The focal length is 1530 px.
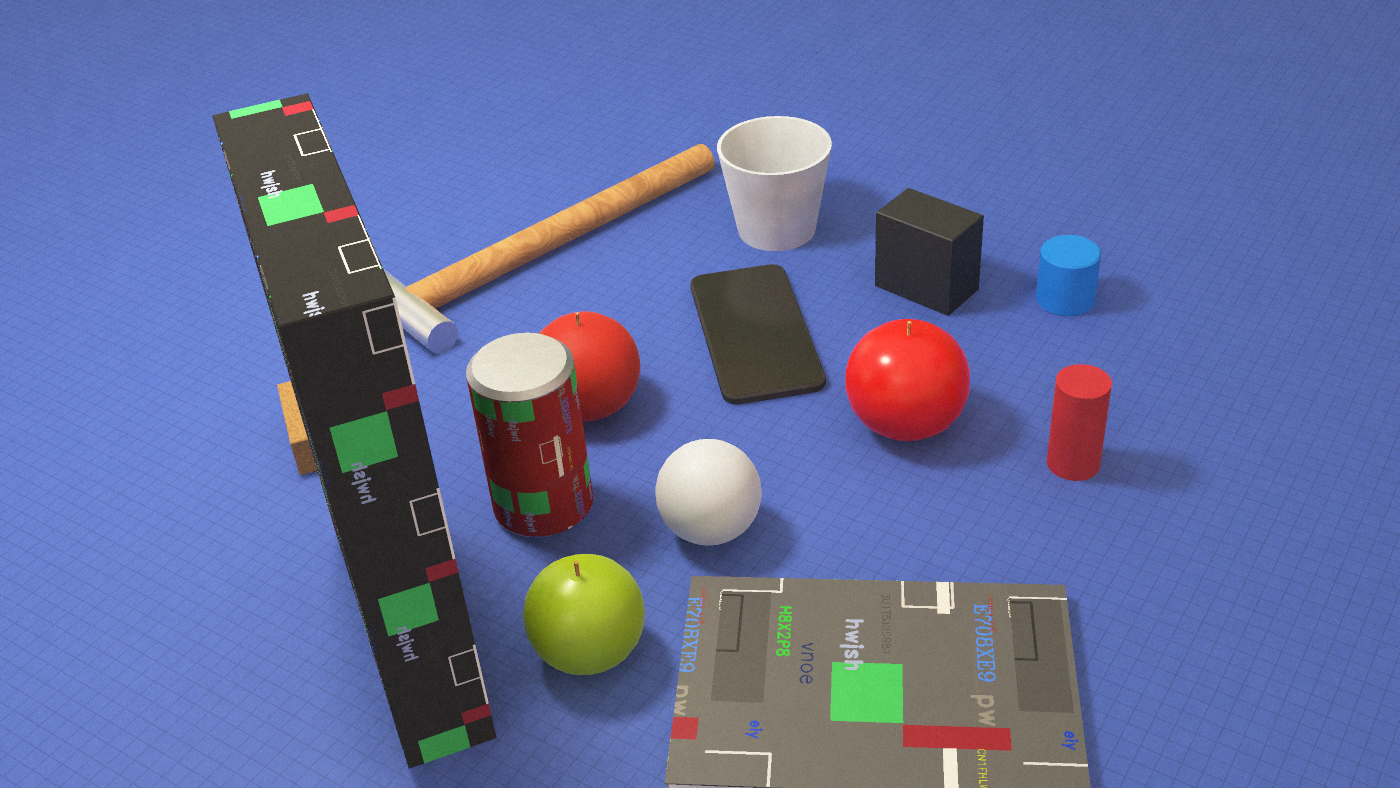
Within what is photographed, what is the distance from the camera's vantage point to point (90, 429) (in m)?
1.10

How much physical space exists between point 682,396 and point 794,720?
307 mm

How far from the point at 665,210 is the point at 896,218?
0.763ft

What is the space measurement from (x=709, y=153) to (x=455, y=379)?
326 millimetres

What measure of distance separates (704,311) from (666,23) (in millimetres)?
505

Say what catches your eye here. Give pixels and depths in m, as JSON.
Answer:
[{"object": "phone", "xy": [756, 335], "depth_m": 1.126}, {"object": "box", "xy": [928, 250], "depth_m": 1.120}]

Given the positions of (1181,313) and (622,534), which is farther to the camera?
(1181,313)

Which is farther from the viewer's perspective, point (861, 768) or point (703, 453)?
point (703, 453)

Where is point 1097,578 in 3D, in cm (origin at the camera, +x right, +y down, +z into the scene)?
(24.2, 11.2, 93.2)

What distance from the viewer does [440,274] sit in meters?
1.18

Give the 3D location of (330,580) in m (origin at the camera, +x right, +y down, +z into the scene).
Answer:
(-0.234, 0.118, 0.970)

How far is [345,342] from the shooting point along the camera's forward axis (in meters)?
0.67

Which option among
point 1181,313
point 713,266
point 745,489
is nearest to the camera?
point 745,489

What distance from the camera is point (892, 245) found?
114.2 centimetres

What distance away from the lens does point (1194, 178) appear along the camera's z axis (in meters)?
1.27

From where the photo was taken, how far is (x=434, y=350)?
3.737ft

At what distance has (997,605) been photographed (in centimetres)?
90.5

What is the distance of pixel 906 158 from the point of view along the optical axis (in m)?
1.32
